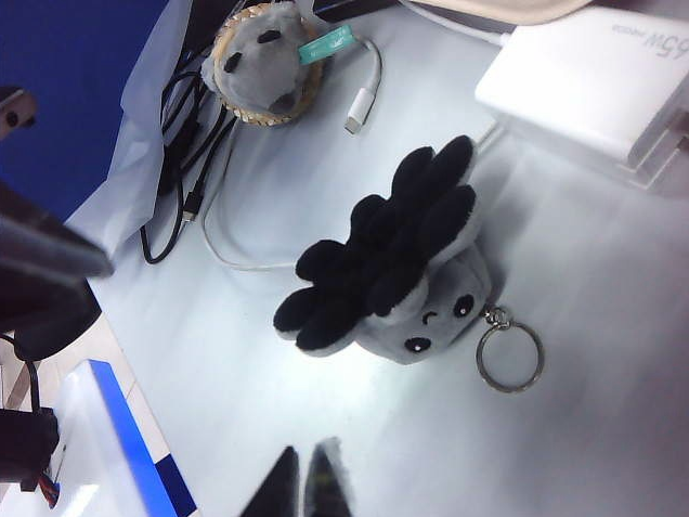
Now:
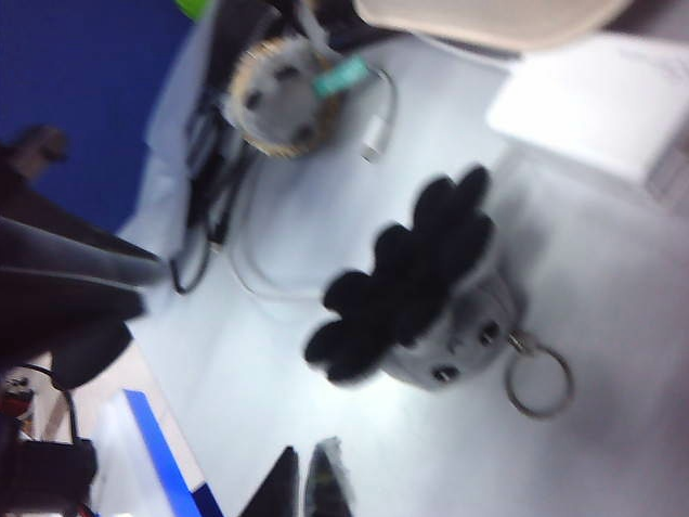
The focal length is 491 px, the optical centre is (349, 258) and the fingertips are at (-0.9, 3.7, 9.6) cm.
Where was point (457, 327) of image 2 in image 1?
[432, 300]
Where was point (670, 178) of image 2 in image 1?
[652, 153]
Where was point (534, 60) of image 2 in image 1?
[525, 31]
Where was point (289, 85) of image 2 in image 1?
[272, 49]
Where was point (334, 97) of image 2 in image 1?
[317, 63]
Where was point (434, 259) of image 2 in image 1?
[411, 228]
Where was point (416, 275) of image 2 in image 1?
[392, 245]
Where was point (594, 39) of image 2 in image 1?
[587, 13]
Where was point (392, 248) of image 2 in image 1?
[368, 217]
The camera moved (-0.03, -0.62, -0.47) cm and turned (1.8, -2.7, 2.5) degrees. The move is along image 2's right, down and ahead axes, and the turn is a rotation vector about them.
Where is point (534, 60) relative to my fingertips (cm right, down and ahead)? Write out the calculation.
Match in image 1: (525, 31)
Lens distortion: small
With the camera's turn undone = (525, 31) rotated by (-1.8, 2.7, -2.5) degrees = (539, 38)
Shift in y = 38 - 60 = -22 px
Pixels from centre = 38 - 258 = -220 px
Depth = (focal length * move down - pixels from centre * move ahead) / shift = (491 * (-0.62) - (-220) * (-0.47)) / (-22) = (-304.42 - 103.4) / (-22) = -407.82 / (-22) = 18.5 cm
Right of the camera = (x - centre x) * depth / focal length = (534 - 349) * 18.5 / 491 = 7.0 cm
Down from the camera = (y - centre y) * depth / focal length = (60 - 258) * 18.5 / 491 = -7.5 cm
From the fingertips = (right, down, depth) - fingertips = (7.0, -7.5, 18.5) - (-0.9, 3.7, 9.6) = (7.9, -11.2, 8.9) cm
Would closing now pinch that exact spot? no
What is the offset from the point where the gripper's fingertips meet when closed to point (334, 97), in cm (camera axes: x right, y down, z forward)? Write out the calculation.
Match in image 1: (317, 63)
Lens distortion: small, but the point shifts too little to triangulate reliably
Estimated depth ≈ 32.4 cm
Right of the camera = (x - centre x) * depth / focal length = (334 - 349) * 32.4 / 491 = -1.0 cm
Down from the camera = (y - centre y) * depth / focal length = (97 - 258) * 32.4 / 491 = -10.6 cm
From the fingertips = (right, down, depth) - fingertips = (-1.0, -10.6, 32.4) - (-0.9, 3.7, 9.6) = (-0.1, -14.3, 22.8) cm
Would closing now pinch that exact spot? no
